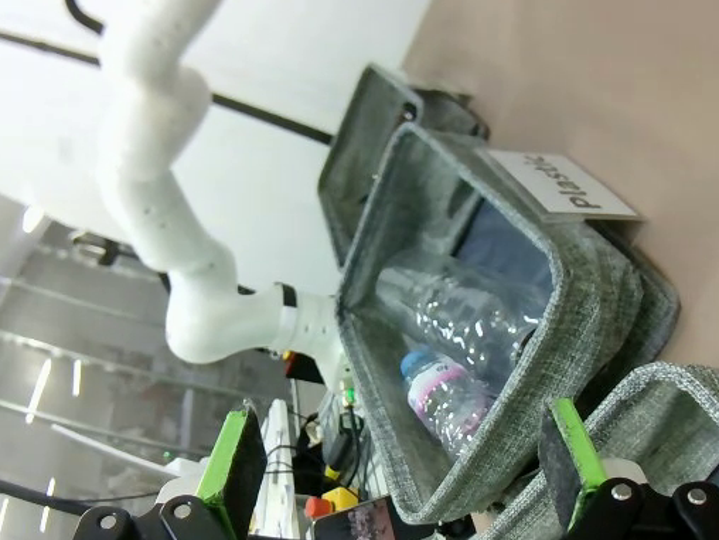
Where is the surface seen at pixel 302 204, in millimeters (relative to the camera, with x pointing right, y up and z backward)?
(-163, 184, -1447)

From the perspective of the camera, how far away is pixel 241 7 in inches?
40.29

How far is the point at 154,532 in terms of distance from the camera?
8.9cm

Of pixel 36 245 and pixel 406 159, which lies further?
pixel 36 245

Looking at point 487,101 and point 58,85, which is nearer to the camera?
point 487,101

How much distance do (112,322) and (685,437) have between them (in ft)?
13.11

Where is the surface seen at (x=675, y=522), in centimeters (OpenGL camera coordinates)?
(6.1, -4.9, -7.9)

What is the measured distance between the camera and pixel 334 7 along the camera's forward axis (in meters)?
1.02

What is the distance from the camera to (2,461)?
2468mm

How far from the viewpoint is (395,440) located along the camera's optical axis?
398 mm

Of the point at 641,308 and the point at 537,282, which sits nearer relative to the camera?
the point at 641,308

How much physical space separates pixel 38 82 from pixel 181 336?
0.93 meters

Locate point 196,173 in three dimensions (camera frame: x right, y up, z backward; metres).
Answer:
(-0.458, 0.267, -1.379)

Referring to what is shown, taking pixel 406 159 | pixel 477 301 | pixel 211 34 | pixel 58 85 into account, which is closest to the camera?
pixel 477 301

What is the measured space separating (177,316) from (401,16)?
76.6 cm

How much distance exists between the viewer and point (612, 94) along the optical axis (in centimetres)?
36.5

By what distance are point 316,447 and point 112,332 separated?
9.872 feet

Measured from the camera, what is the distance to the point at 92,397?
319.0 centimetres

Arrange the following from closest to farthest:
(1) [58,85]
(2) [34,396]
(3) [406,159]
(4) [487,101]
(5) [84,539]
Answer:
(5) [84,539], (3) [406,159], (4) [487,101], (1) [58,85], (2) [34,396]

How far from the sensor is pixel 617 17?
36.9 cm

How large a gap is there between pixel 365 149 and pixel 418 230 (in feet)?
1.02

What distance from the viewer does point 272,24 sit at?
1055 millimetres

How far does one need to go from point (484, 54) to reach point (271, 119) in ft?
2.45
